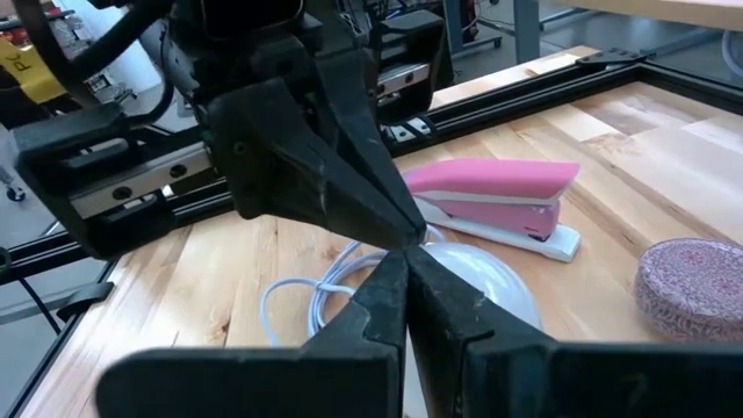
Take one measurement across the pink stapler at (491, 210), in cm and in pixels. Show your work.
Physical size ≈ 6.5 cm
Edges: (490, 239), (495, 159)
Apparent size = √((495 - 490)² + (239 - 159)²) = 80 px
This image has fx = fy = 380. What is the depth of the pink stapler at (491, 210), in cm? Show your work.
Distance from the camera = focal length × physical size / apparent size = 380 × 6.5 / 80 = 30.9 cm
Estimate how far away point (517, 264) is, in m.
0.289
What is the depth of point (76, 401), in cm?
30.0
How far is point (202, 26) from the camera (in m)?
0.140
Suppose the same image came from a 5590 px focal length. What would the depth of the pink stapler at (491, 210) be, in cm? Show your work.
Distance from the camera = focal length × physical size / apparent size = 5590 × 6.5 / 80 = 454.2 cm
